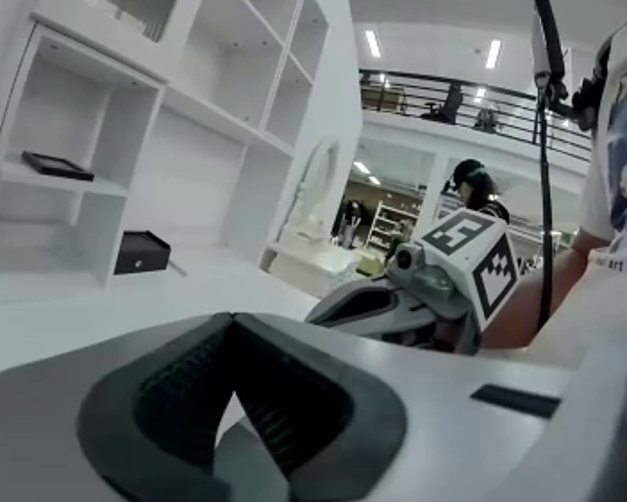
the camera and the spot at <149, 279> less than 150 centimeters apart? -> yep
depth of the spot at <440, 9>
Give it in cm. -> Depth: 316.5 centimeters.
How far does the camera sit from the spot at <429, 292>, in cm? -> It's 23.7 centimeters away.
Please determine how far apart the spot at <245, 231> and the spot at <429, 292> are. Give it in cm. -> My estimate is 97.4 centimeters.
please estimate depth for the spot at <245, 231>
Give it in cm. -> The camera is 112.5 centimeters from the spot at <245, 231>.
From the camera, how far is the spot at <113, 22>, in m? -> The depth is 0.246 meters.
